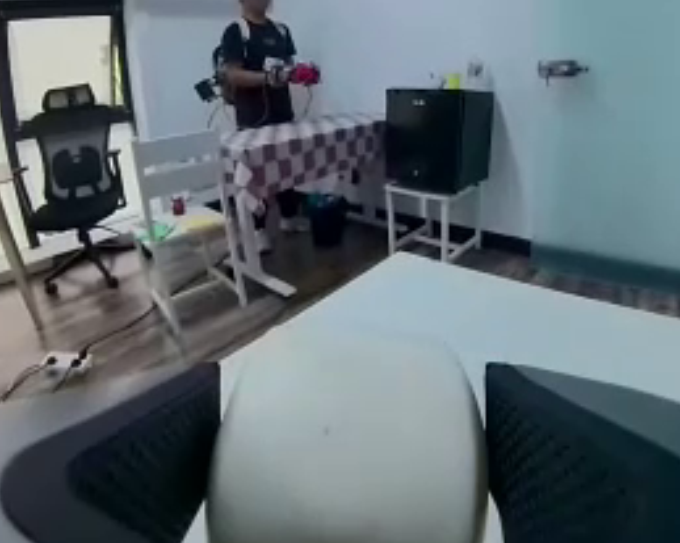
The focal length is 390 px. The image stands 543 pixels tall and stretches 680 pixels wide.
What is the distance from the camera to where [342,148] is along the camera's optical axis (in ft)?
6.053

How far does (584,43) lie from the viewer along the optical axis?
4.499 ft

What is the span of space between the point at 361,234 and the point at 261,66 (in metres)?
1.236

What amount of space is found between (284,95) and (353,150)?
2.337 ft

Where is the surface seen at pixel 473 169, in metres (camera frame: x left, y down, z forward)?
(-0.670, -0.493, 1.854)

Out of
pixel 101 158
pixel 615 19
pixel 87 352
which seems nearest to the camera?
pixel 615 19

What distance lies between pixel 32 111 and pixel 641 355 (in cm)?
330.6

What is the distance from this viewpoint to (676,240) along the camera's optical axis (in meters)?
1.461

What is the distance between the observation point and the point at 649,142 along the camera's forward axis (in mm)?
1376

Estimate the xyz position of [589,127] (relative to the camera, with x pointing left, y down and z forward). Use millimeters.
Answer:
(-1152, -616, 1533)

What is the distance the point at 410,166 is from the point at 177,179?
1100mm

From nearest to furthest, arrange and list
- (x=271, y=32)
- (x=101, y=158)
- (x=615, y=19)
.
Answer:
(x=615, y=19) → (x=271, y=32) → (x=101, y=158)

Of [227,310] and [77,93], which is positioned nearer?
[227,310]

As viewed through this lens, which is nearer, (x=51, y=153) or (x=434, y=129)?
(x=434, y=129)

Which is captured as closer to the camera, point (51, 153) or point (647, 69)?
point (647, 69)

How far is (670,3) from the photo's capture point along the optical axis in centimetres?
104.7

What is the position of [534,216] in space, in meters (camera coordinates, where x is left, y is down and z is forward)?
(-1.010, -0.256, 1.914)

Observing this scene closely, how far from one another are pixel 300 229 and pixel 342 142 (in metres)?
1.005

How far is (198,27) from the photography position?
8.487ft

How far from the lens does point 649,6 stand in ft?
3.642

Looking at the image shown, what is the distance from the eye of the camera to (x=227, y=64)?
79.33 inches

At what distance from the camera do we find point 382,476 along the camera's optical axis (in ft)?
0.257

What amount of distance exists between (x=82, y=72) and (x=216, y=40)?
1.070 m
